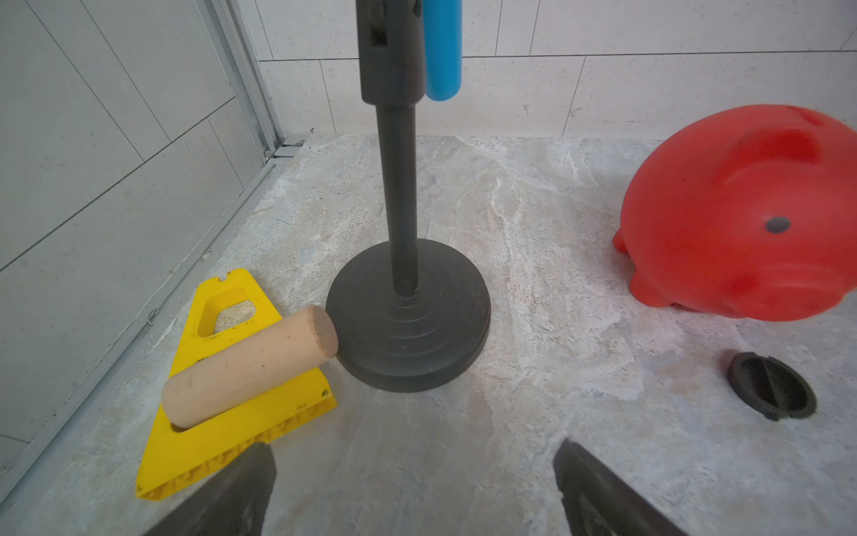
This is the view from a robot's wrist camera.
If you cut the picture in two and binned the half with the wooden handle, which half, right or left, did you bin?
left

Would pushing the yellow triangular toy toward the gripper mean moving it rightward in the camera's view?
yes

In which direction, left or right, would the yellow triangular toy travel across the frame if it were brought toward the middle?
right

